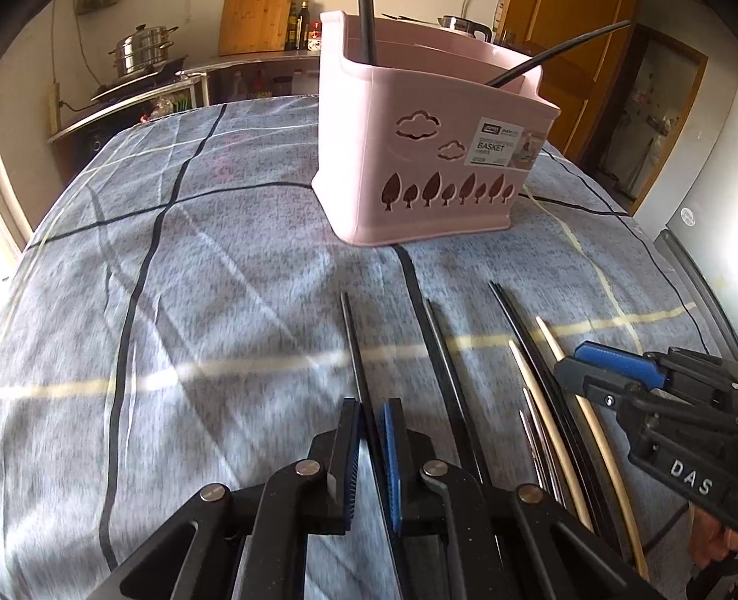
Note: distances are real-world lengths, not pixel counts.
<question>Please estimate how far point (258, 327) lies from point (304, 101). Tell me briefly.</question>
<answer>Looks like 0.400 metres.</answer>
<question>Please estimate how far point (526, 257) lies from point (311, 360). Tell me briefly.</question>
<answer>Looks like 0.170 metres.</answer>
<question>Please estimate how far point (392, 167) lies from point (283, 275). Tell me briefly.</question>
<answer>Looks like 0.085 metres.</answer>
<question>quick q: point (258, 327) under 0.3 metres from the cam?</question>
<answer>Yes</answer>
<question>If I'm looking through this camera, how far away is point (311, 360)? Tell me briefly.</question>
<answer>That's 0.136 metres.</answer>
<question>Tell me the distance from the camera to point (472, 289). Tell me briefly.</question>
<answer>That's 0.178 metres.</answer>
